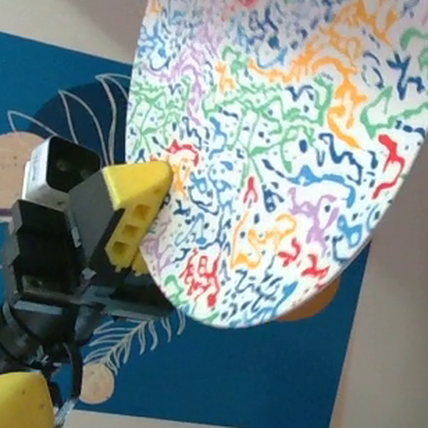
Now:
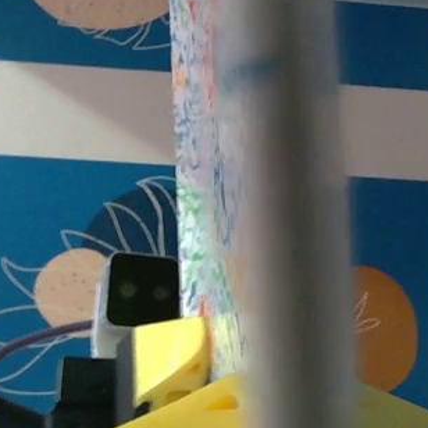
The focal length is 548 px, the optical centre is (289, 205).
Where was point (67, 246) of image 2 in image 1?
[12, 127]
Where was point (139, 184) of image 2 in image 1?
[98, 78]
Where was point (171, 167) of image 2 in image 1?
[129, 65]
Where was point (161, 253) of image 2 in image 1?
[110, 151]
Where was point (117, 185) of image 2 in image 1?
[72, 75]
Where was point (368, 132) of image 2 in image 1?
hidden
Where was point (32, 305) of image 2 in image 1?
out of view
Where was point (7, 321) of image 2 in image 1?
out of view
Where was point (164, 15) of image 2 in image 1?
out of view
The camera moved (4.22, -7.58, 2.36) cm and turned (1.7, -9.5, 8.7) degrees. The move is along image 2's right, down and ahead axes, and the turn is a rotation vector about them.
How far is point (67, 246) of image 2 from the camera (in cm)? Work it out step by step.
Match in image 1: (12, 127)
Lens distortion: small
Without the rotation = (12, 127) rotated by (-1.7, 9.5, -8.7) degrees = (112, 181)
Shift in y = 181 - 246 = -65 px
Pixels from centre = 181 - 205 = -24 px
Depth = (focal length × move down - pixels from centre × move ahead) / shift = (548 × (-7.58) - (-24) × 2.36) / (-65) = (-4153.84 - (-56.64)) / (-65) = -4097.2 / (-65) = 63.0 cm
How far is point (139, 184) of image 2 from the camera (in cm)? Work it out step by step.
Match in image 1: (98, 78)
Lens distortion: small
Without the rotation = (98, 78) rotated by (-1.7, 9.5, -8.7) degrees = (181, 122)
Shift in y = 122 - 184 = -62 px
Pixels from centre = 122 - 205 = -83 px
Depth = (focal length × move down - pixels from centre × move ahead) / shift = (548 × (-7.58) - (-83) × 2.36) / (-62) = (-4153.84 - (-195.88)) / (-62) = -3957.96 / (-62) = 63.8 cm
